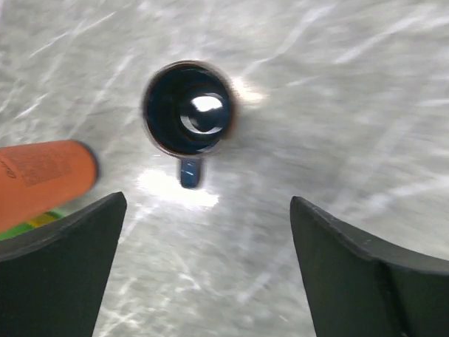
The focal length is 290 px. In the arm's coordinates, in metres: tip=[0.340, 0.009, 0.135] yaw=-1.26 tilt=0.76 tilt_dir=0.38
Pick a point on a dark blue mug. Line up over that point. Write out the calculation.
Dark blue mug: at (188, 105)
Spot straight below the gripper: (221, 169)
Offset right in the picture ≈ -0.030 m
Offset up in the picture ≈ 0.059 m
Picture right, in the arm's axes = (cos(yaw), sin(yaw)) = (cos(-1.26), sin(-1.26)) = (0.306, -0.952)
Picture up, in the arm's axes = (-sin(yaw), cos(yaw)) = (0.952, 0.306)
Move = offset right · picture right + offset up · picture up = -0.030 · (0.306, -0.952) + 0.059 · (0.952, 0.306) = (0.047, 0.047) m
Target = tip + move = (0.340, 0.009) + (0.047, 0.047) = (0.387, 0.056) m
Length of the move = √(0.047² + 0.047²) = 0.066 m
Lined up before moving (within 0.02 m)? 0.066 ≥ 0.02, so no
